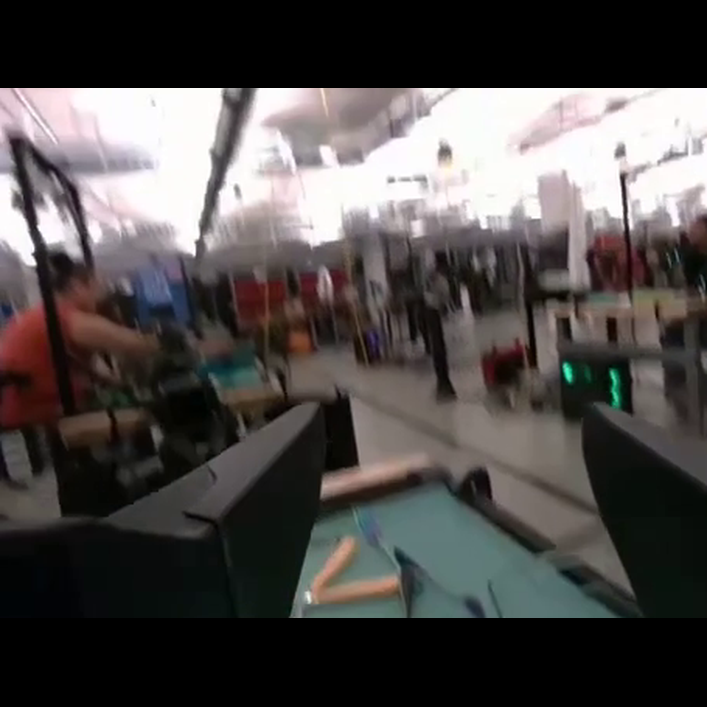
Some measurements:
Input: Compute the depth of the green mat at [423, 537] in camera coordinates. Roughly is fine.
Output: 2 ft from the camera.
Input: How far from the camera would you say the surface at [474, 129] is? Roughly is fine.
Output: Around 15 ft.
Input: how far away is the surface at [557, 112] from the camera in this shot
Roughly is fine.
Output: Estimated at 14 ft.
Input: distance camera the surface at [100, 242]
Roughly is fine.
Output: Roughly 15 ft.
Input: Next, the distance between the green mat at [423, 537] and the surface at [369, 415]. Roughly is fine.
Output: Best guess: 13 ft.
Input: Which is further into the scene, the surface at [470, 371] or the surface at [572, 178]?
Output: The surface at [470, 371] is the farther one.
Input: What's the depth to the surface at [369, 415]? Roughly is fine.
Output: Roughly 15 ft.
